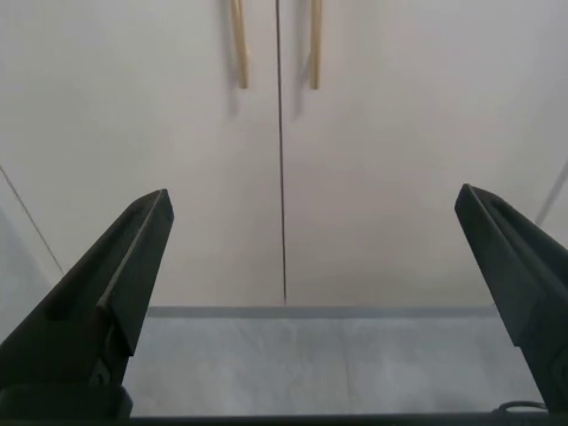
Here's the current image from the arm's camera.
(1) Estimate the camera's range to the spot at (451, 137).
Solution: 50.4 cm
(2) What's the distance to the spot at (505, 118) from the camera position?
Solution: 48.4 cm
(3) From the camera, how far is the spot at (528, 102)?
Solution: 46.9 cm
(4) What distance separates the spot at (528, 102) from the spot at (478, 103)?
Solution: 6.2 cm
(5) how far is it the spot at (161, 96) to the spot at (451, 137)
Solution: 37.2 cm
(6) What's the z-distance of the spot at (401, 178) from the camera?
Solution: 55.1 cm
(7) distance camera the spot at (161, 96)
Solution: 46.1 cm
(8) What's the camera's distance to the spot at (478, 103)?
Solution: 46.9 cm
